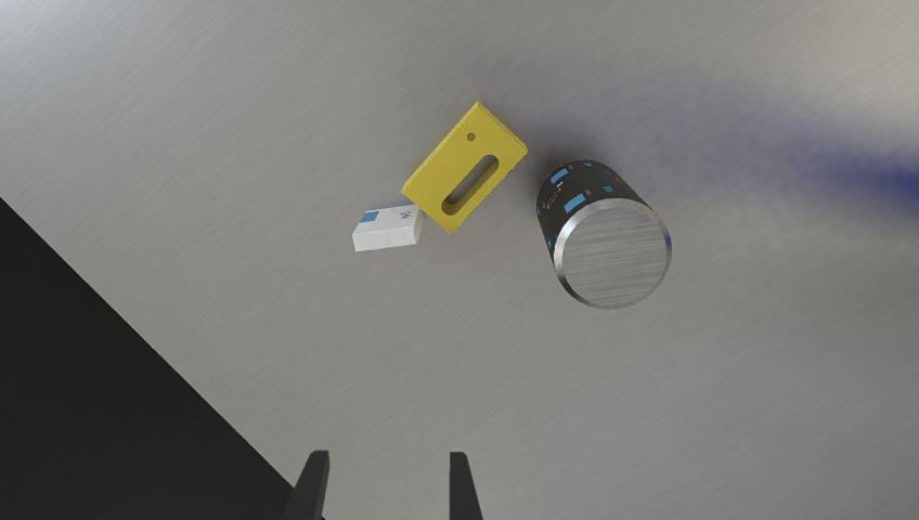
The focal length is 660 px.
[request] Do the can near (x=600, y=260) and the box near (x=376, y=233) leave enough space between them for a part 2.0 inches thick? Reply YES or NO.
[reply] YES
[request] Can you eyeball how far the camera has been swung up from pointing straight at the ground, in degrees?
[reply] 19
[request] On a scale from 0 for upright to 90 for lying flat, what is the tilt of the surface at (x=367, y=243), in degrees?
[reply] 90
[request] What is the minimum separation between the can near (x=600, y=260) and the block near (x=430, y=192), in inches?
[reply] 1.1
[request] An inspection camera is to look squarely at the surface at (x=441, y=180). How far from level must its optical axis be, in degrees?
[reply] 90
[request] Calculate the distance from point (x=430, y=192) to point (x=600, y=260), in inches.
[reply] 5.4
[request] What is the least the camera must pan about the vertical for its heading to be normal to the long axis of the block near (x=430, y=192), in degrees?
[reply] 48
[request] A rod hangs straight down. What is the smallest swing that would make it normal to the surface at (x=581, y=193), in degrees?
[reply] 90
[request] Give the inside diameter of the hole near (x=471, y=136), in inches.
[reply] 0.2
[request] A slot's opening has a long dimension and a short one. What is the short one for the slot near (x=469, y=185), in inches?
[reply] 0.5
